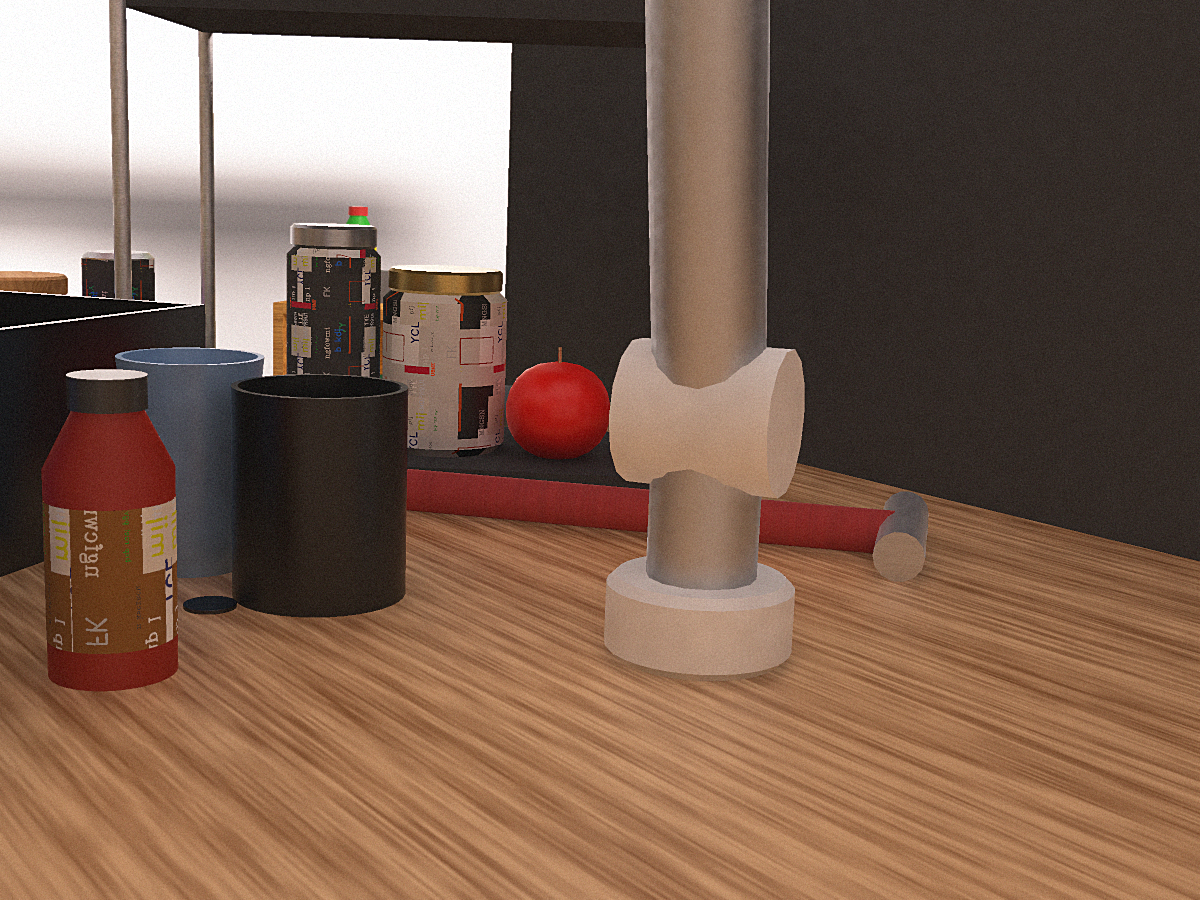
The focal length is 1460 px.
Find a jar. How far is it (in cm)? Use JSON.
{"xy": [333, 300], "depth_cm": 96.4}
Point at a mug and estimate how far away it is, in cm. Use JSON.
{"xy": [318, 494], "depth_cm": 65.5}
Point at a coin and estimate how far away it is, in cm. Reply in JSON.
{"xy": [210, 605], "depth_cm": 67.1}
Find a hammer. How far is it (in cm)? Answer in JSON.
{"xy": [631, 508], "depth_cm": 83.8}
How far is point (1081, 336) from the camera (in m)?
0.88
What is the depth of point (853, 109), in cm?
101.5
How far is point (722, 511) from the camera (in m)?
0.60
